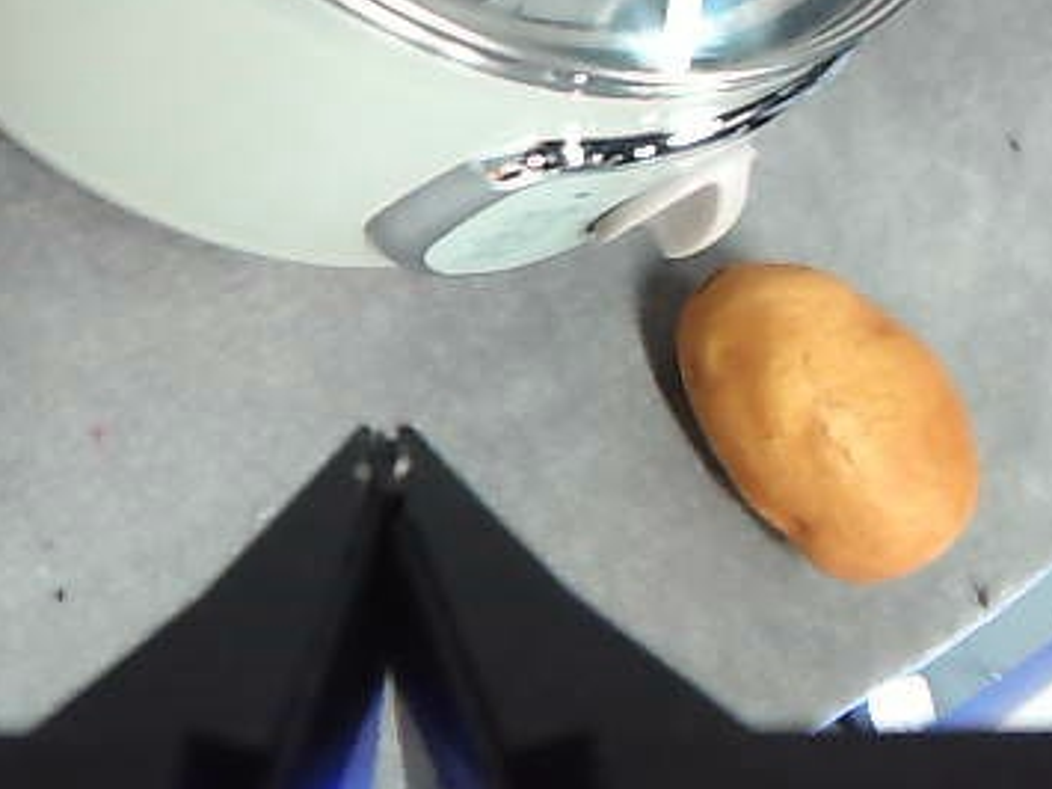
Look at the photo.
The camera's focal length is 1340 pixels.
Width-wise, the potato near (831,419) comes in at 0.06 metres.
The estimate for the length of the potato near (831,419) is 0.09 metres.
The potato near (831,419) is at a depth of 0.36 metres.
